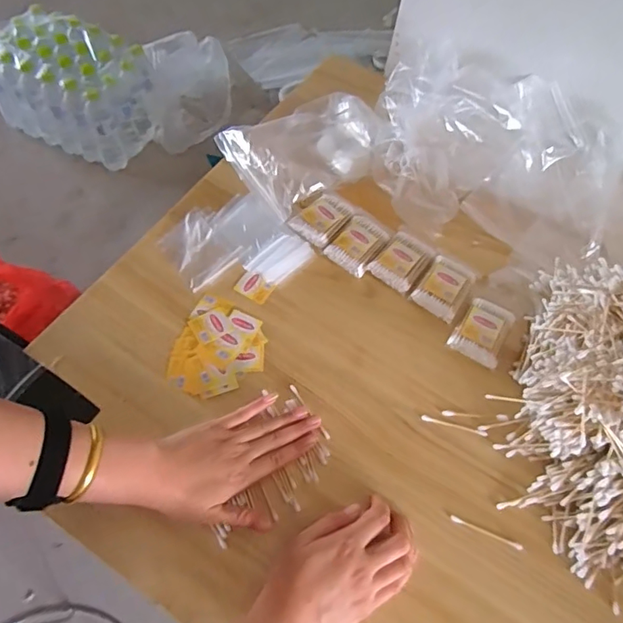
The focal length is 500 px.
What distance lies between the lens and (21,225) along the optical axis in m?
1.26

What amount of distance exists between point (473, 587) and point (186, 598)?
0.883 ft

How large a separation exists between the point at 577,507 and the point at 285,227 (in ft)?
1.50

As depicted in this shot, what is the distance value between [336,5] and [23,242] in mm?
1593

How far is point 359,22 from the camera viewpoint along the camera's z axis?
2.05 metres

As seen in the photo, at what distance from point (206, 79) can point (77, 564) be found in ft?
4.22

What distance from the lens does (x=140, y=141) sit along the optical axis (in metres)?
1.43

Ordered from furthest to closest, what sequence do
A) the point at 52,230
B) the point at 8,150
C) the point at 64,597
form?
the point at 8,150 > the point at 52,230 > the point at 64,597

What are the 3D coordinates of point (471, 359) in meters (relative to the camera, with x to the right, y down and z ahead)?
(0.188, 0.057, 0.581)

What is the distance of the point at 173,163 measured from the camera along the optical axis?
4.695ft

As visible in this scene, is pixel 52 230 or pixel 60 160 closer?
pixel 52 230

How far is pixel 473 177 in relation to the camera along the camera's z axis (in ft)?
2.23

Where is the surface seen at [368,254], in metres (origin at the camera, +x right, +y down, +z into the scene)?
(0.073, -0.073, 0.632)

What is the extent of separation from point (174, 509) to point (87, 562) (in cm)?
63.8

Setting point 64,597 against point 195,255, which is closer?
point 195,255

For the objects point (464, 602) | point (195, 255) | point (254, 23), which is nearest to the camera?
point (464, 602)

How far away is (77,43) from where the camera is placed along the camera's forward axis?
52.42 inches

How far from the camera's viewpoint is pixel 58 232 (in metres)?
1.27

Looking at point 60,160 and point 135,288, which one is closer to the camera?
point 135,288

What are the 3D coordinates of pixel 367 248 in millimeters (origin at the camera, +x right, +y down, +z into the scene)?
(71, -80, 635)

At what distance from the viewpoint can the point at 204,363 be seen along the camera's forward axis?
0.56m

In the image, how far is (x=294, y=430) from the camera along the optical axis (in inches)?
20.39

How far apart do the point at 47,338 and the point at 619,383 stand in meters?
0.59
